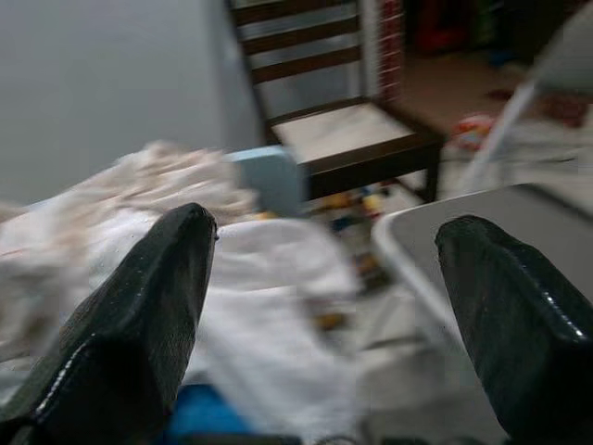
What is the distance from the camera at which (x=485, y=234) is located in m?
0.084

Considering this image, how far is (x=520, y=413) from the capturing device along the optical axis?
0.225 ft

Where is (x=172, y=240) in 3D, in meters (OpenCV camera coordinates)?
(-0.025, 0.004, 0.075)

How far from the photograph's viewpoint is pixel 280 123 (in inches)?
38.70

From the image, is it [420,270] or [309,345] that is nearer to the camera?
[309,345]

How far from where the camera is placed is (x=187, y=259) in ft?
0.261

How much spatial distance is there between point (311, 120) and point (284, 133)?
90mm

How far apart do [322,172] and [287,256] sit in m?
0.548

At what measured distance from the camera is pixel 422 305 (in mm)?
501

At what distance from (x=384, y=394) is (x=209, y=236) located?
870 mm

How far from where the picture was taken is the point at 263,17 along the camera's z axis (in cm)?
100.9

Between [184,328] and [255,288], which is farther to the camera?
[255,288]

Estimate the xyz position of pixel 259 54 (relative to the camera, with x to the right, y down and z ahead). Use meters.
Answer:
(-0.110, -0.473, 1.066)

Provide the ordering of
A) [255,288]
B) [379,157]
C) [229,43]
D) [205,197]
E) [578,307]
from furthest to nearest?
[229,43] → [379,157] → [205,197] → [255,288] → [578,307]

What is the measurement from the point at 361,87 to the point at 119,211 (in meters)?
0.997

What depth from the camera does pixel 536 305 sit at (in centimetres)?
6.4

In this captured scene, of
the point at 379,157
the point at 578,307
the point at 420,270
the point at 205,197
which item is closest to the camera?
the point at 578,307

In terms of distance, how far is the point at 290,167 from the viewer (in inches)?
17.90

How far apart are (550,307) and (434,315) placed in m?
0.448

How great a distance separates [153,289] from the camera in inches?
2.49

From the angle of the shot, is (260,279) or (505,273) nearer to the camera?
(505,273)

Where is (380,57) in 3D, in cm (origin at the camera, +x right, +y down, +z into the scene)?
(25.7, -50.7, 116.9)

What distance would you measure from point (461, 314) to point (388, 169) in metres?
0.779
